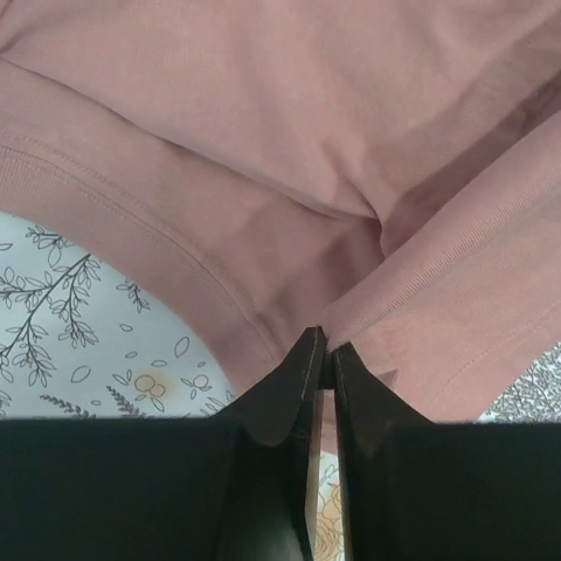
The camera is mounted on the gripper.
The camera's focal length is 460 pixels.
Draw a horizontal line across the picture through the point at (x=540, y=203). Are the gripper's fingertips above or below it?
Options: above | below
below

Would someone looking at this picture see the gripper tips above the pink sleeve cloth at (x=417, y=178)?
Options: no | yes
no

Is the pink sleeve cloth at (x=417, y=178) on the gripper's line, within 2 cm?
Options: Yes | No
No

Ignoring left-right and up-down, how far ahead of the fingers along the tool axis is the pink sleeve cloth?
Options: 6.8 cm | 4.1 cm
6.8 cm

